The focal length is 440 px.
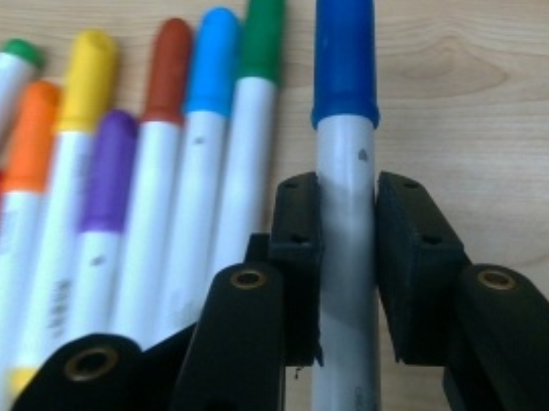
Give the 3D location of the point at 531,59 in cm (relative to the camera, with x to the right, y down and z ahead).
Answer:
(9.4, -5.3, 15.2)

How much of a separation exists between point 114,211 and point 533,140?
0.145 metres

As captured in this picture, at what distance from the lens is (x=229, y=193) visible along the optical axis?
147 mm

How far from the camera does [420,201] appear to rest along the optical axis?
3.44 inches

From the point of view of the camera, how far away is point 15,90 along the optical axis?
0.596 feet

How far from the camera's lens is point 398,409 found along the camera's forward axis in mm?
132

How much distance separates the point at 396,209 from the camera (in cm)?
8.6

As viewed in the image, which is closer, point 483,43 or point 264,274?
point 264,274

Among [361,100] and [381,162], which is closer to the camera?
[361,100]

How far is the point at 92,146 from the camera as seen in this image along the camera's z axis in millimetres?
164

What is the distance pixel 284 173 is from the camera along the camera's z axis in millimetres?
159

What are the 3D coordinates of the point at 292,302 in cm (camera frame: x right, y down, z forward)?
(0.3, 1.7, 7.9)

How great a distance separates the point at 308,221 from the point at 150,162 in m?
0.088

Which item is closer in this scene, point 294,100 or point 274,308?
point 274,308

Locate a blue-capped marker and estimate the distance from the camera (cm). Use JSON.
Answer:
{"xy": [345, 49], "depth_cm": 11.7}

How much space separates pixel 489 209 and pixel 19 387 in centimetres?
16.0

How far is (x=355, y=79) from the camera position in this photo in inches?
4.41

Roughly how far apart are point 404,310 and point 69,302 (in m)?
0.116
